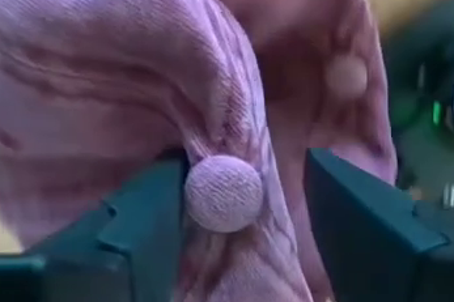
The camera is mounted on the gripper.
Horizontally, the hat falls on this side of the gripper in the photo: left
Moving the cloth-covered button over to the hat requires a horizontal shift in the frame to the left.
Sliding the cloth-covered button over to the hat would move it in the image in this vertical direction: up.
